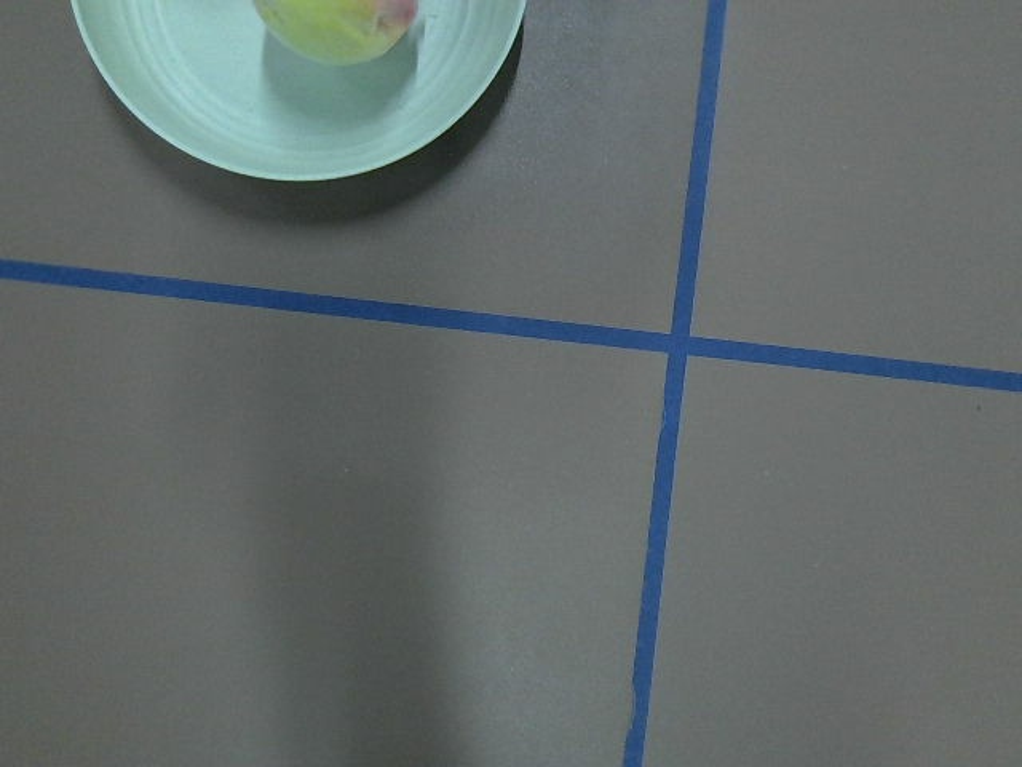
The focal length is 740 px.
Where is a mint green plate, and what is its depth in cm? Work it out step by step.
Pixel: (197, 67)
Edges: (114, 90), (484, 90)
Size in the image = 484 − 114 = 370 px
True size ≈ 18.0 cm
Depth = focal length × true size ÷ size in the image = 740 × 18.0 ÷ 370 = 36.0 cm
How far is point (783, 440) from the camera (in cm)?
39.7
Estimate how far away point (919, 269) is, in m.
0.398
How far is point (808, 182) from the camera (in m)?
0.397
